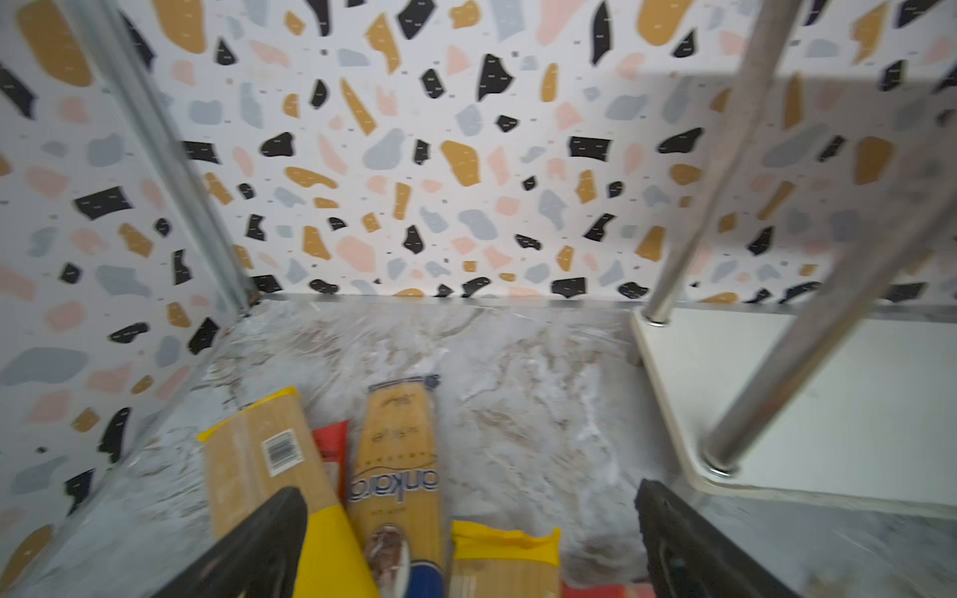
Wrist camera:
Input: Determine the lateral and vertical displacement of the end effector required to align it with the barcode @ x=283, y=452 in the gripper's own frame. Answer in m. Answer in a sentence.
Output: In the gripper's own frame, pointing the fingers straight at the barcode @ x=283, y=452 calls for a shift of 0.157 m left and 0.137 m down.
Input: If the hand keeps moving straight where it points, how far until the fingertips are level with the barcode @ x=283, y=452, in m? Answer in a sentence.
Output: Along where the gripper points, the separation between its tips and the barcode @ x=283, y=452 is 0.146 m.
